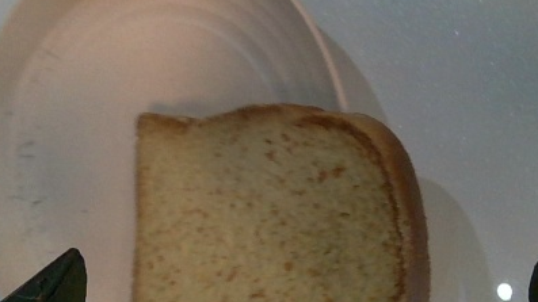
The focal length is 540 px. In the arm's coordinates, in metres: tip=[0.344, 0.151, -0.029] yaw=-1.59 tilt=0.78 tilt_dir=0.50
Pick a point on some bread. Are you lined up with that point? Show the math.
Bread: at (282, 259)
Going straight down, the gripper lands at: (390, 254)
Offset right in the picture ≈ -0.041 m
Offset up in the picture ≈ -0.004 m
Picture right, in the arm's axes = (cos(yaw), sin(yaw)) = (cos(-1.59), sin(-1.59)) = (-0.019, -1.000)
Picture up, in the arm's axes = (-sin(yaw), cos(yaw)) = (1.000, -0.019)
Move = offset right × picture right + offset up × picture up = -0.041 × (-0.019, -1.000) + (-0.004) × (1.000, -0.019) = (-0.003, 0.041) m
Target = tip + move = (0.344, 0.151) + (-0.003, 0.041) = (0.341, 0.192) m
Length of the move = √((-0.003)² + 0.041²) = 0.041 m
Lined up (within 0.02 m)? 0.041 ≥ 0.02, so no
